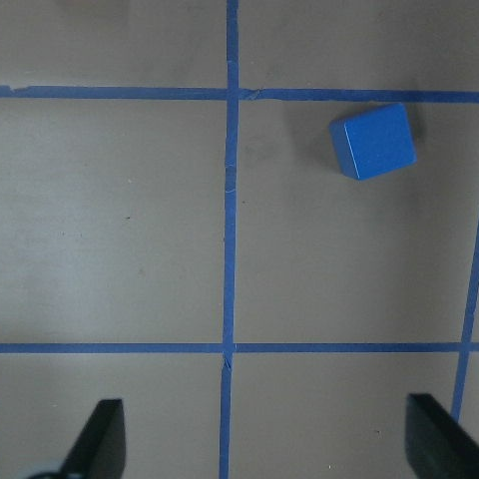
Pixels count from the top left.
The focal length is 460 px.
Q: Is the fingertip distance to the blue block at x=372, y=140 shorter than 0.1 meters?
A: no
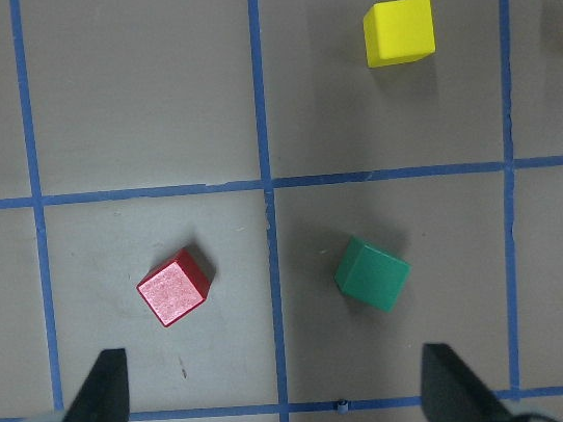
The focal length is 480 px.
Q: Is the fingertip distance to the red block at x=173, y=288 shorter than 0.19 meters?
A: no
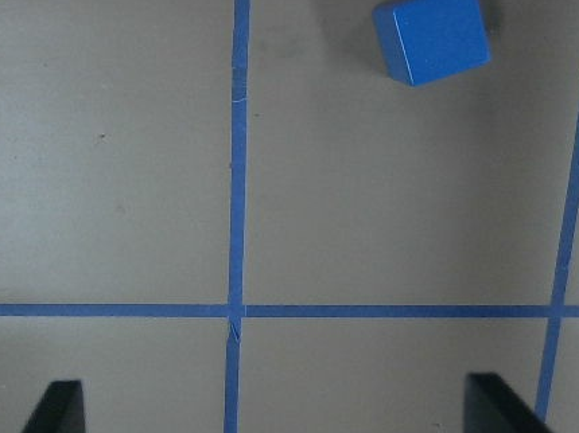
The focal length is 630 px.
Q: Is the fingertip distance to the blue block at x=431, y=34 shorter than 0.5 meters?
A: yes
